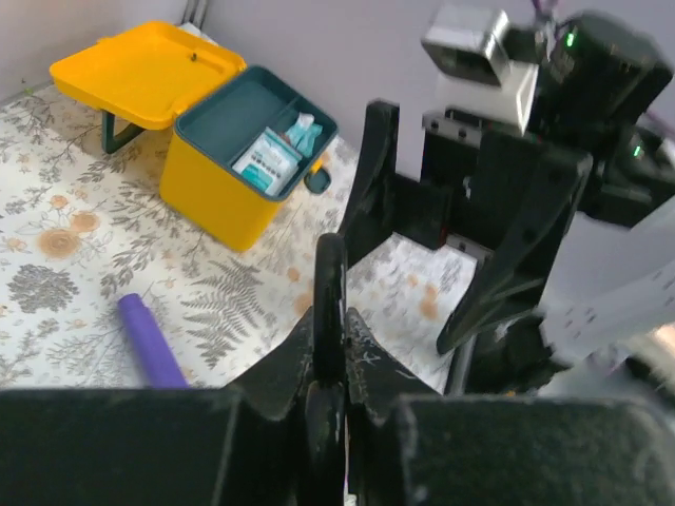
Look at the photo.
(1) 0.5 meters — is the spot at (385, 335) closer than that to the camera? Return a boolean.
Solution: false
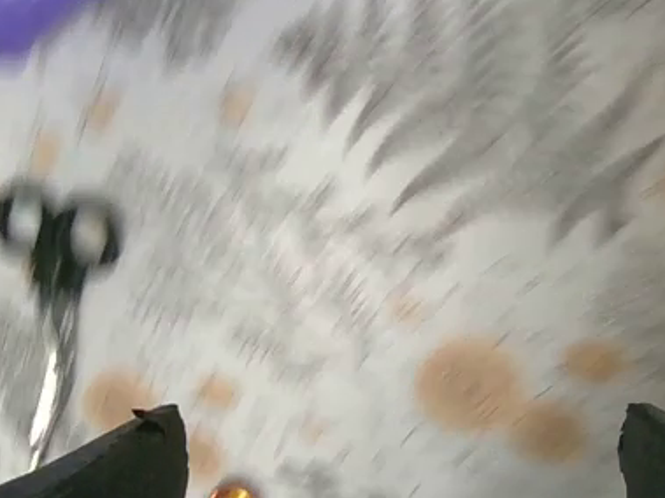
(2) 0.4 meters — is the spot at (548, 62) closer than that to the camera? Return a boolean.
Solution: true
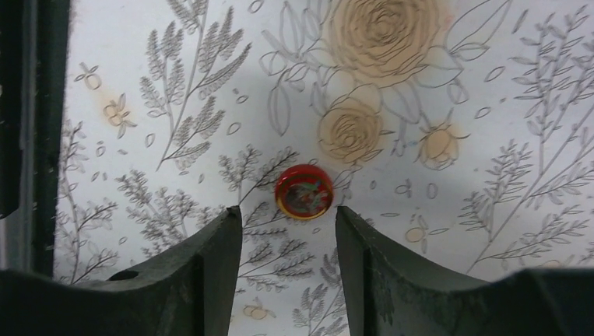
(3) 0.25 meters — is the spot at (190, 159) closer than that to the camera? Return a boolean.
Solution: true
